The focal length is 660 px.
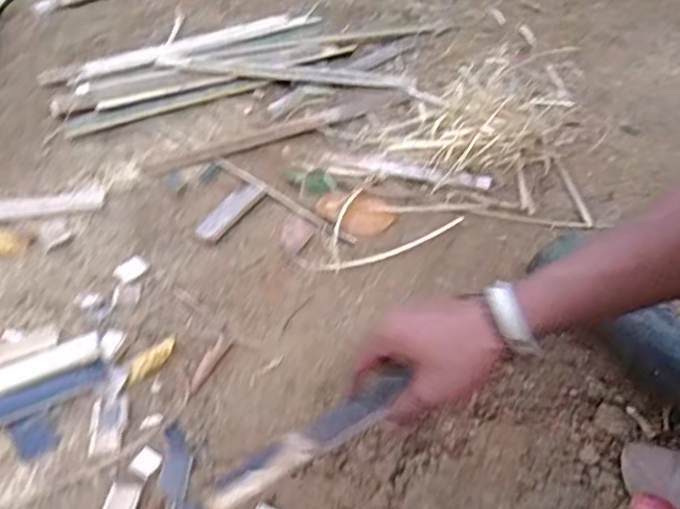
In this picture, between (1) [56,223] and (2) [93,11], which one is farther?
(2) [93,11]

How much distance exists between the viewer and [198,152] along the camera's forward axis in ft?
2.922

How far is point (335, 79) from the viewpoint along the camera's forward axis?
3.286ft

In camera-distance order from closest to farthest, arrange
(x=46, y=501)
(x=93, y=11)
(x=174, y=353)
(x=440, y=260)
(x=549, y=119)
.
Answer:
1. (x=46, y=501)
2. (x=174, y=353)
3. (x=440, y=260)
4. (x=549, y=119)
5. (x=93, y=11)

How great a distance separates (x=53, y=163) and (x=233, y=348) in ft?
1.389

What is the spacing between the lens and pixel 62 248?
760 mm

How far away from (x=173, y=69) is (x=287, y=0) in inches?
14.45

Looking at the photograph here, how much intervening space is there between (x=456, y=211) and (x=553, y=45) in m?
0.491

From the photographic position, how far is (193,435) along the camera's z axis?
594 mm

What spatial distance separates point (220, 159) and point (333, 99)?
0.201 m

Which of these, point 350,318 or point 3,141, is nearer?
point 350,318

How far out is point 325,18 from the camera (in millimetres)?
1154

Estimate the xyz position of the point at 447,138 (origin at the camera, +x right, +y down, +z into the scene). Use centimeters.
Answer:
(13.5, -14.6, 81.0)

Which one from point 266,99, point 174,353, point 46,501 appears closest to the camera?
point 46,501

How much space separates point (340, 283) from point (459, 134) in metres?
0.253

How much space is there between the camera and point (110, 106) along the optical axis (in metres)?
0.963

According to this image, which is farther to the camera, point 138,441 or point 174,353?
point 174,353

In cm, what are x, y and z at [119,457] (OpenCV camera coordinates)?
(-18.6, 17.0, 57.1)

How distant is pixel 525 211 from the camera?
772 mm

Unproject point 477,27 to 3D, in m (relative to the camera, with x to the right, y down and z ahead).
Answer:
(0.246, -0.406, 1.142)

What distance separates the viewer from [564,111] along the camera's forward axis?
89.5 centimetres

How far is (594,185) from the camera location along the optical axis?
0.810 meters

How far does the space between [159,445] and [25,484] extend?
109 millimetres
